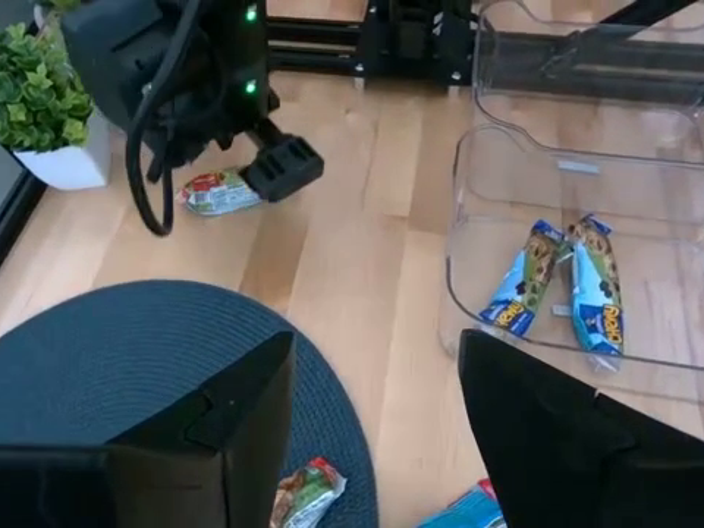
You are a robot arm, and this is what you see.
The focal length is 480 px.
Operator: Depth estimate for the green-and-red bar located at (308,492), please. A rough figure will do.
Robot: 321mm
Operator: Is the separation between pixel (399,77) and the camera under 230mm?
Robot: no
